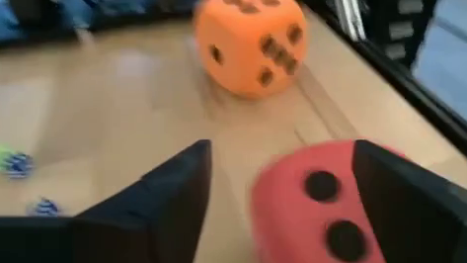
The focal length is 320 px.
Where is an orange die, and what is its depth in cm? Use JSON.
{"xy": [250, 21], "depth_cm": 26.2}
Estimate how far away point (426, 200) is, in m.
0.068
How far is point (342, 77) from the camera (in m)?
0.336
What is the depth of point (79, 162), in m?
0.242
